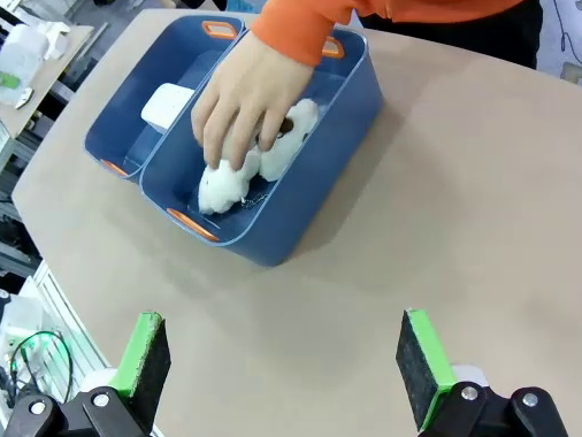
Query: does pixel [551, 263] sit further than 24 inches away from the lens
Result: No
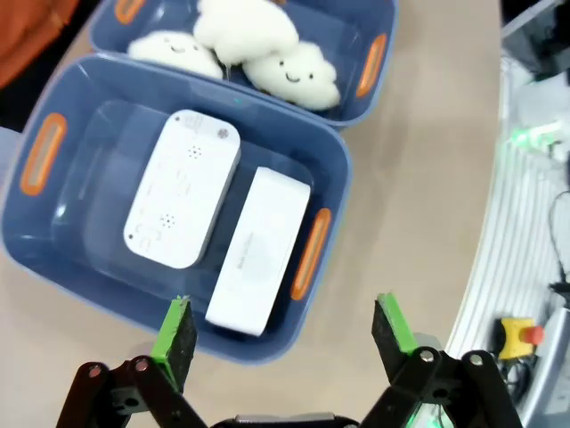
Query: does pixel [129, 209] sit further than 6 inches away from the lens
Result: Yes
